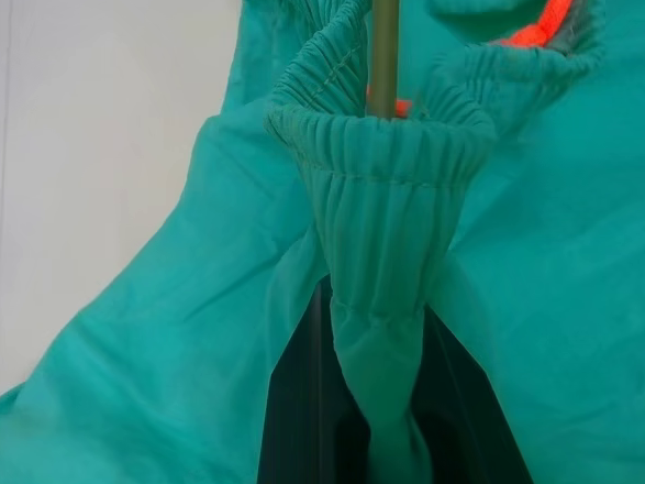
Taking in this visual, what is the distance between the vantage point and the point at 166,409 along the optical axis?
137 mm

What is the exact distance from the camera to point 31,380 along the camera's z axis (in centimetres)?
16.2

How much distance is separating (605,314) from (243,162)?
12.6 centimetres

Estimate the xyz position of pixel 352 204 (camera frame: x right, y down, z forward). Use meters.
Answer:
(0.004, -0.005, 0.058)

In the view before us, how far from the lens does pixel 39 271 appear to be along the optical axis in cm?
24.1

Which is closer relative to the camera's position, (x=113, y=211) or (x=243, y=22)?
(x=243, y=22)

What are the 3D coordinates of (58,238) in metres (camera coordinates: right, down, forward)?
(-0.149, -0.002, 0.244)

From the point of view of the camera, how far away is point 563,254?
0.132 meters

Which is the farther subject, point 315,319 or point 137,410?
point 137,410

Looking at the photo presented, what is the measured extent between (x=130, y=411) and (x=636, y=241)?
0.555 feet

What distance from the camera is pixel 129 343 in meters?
0.152

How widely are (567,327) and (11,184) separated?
31.4 cm

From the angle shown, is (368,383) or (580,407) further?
(580,407)

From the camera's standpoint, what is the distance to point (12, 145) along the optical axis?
288 mm

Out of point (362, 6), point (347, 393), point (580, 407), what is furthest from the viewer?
point (580, 407)

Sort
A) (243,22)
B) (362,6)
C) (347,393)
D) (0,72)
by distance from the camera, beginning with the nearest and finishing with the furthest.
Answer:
1. (347,393)
2. (362,6)
3. (243,22)
4. (0,72)

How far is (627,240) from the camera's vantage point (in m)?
0.132

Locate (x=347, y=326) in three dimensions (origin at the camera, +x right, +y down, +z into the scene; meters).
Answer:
(0.004, 0.012, 0.061)

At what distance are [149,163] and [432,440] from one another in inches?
8.57

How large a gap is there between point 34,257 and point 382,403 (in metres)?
0.255

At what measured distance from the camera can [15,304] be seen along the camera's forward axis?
0.789ft

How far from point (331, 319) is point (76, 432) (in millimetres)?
129

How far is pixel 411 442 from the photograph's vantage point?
6.0 centimetres
